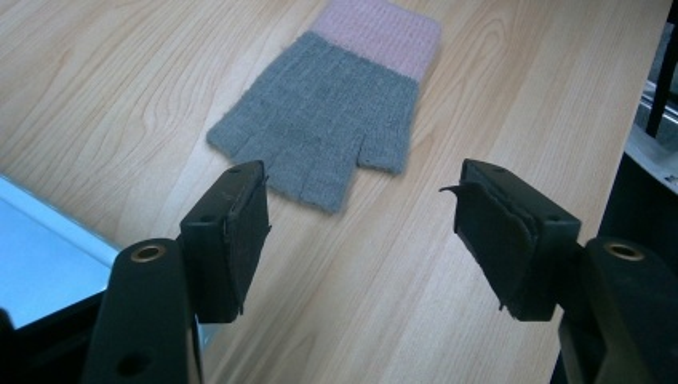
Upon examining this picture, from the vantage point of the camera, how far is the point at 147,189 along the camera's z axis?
20.2 centimetres

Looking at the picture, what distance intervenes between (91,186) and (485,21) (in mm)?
293

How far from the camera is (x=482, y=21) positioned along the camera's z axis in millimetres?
265

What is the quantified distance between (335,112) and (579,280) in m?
0.171

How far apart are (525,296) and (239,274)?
2.61 inches

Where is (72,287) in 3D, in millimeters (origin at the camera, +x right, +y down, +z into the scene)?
(-142, 50, 183)

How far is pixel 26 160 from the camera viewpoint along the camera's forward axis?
202 mm

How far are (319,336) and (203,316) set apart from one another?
116mm

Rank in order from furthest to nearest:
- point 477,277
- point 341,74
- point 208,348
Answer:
point 341,74 → point 477,277 → point 208,348

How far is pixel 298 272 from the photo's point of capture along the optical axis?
7.67 inches

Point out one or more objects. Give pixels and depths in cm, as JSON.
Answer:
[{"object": "flat glove", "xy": [336, 120], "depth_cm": 21.6}]

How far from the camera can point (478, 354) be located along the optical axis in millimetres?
190

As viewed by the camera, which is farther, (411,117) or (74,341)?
(411,117)

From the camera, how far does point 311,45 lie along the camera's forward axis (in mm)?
228

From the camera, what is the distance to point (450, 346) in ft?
0.623

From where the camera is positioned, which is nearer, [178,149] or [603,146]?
[178,149]

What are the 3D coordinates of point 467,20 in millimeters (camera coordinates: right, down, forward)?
(98, -132, 264)

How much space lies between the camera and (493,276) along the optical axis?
8.9 centimetres
